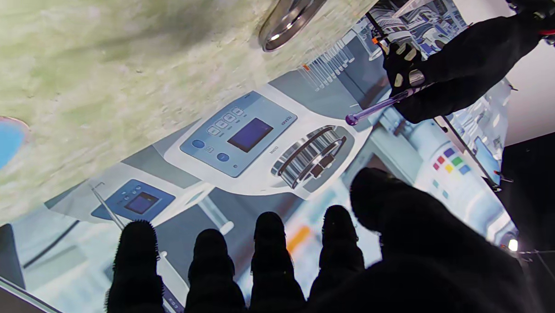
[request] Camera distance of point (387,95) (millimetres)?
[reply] The camera is 1172 mm from point (387,95).
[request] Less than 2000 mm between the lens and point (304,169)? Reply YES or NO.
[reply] YES.
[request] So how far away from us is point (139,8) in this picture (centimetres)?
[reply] Point (139,8) sits about 21.6 cm away.
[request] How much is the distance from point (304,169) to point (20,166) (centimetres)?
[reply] Around 61.6 cm.
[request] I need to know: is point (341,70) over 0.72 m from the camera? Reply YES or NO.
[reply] YES.
